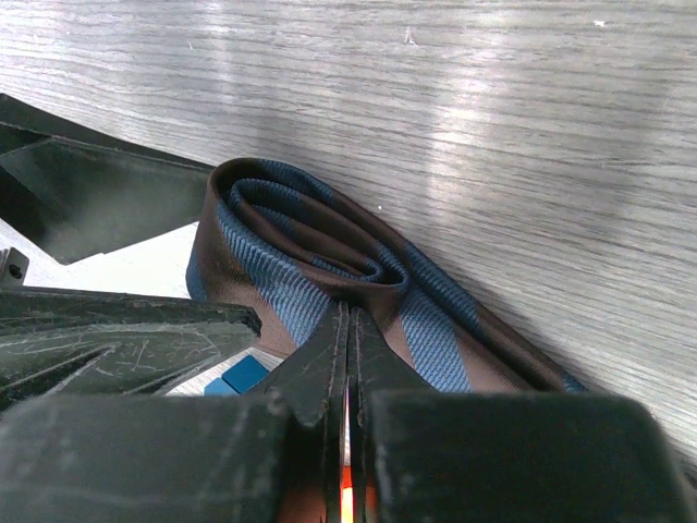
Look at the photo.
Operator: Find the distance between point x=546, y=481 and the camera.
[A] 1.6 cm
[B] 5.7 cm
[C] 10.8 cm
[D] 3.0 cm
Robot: [D]
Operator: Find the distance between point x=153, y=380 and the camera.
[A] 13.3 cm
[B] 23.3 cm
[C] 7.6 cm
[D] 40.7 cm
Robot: [A]
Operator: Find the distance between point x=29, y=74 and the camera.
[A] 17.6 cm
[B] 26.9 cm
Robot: [B]
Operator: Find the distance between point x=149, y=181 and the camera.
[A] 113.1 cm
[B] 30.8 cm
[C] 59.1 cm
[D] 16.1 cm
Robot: [D]
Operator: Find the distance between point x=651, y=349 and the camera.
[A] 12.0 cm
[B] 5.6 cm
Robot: [A]
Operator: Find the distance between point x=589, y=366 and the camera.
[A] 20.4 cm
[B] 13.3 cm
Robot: [B]
